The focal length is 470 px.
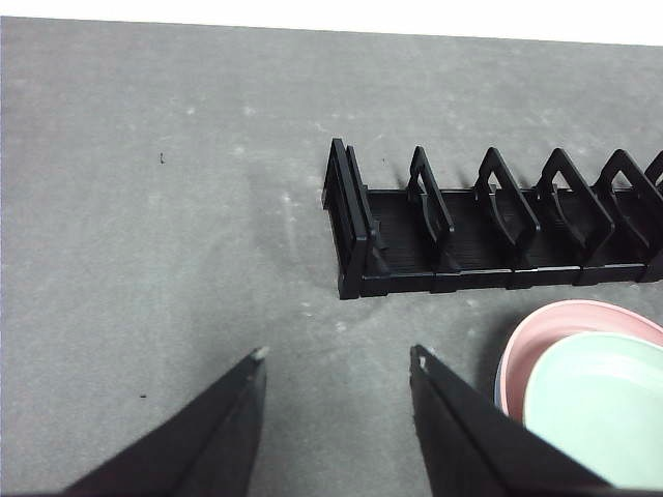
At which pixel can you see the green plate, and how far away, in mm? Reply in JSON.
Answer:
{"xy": [601, 405], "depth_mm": 372}

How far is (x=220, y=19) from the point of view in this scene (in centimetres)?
65.7

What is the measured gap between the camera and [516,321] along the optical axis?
0.415 meters

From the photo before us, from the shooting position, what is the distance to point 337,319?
1.274 ft

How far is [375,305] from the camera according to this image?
0.402 m

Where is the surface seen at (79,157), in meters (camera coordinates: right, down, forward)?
(-0.254, -0.089, 0.462)

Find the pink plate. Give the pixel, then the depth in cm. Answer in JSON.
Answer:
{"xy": [549, 326], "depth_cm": 39.1}

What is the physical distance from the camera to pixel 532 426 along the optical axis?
13.76 inches

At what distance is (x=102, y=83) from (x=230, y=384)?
55.3cm

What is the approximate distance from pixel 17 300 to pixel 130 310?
0.083m

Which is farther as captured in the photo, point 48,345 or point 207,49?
point 207,49

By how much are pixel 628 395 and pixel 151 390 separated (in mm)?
370

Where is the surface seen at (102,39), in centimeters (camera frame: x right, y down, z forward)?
(-30.1, -26.6, 59.9)

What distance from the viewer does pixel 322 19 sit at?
2.250ft

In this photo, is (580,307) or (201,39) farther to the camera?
(201,39)

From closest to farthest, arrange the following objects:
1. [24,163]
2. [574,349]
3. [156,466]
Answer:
[156,466], [574,349], [24,163]

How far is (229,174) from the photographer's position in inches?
18.84

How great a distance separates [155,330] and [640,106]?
71.9cm

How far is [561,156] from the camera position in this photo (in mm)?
458

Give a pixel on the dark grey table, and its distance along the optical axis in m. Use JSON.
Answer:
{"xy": [156, 207], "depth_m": 0.436}
